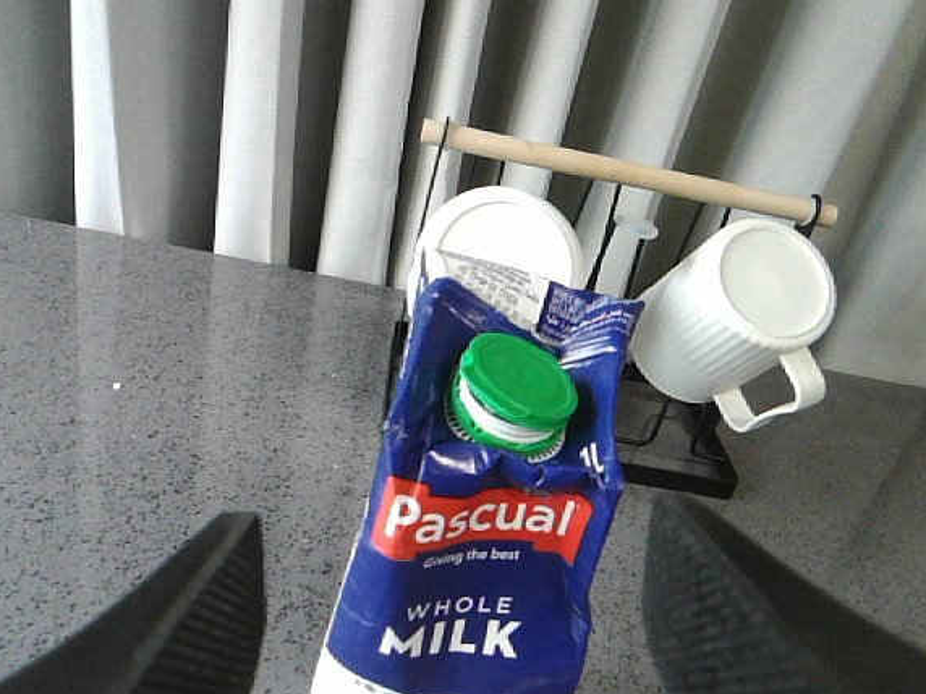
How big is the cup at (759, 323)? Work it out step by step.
Actual size ≈ 11.3 cm
Edge pixels: (672, 396), (828, 267)
Apparent size = √((828 - 672)² + (396 - 267)²) = 202 px
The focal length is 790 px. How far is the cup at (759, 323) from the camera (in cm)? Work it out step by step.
Depth = focal length · actual size / apparent size = 790 · 11.3 / 202 = 44.2 cm
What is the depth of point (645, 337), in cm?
47.6
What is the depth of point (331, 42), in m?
0.587
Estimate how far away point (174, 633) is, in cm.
8.0
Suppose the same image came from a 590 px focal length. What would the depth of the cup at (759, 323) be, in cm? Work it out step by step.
Depth = focal length · actual size / apparent size = 590 · 11.3 / 202 = 33.0 cm
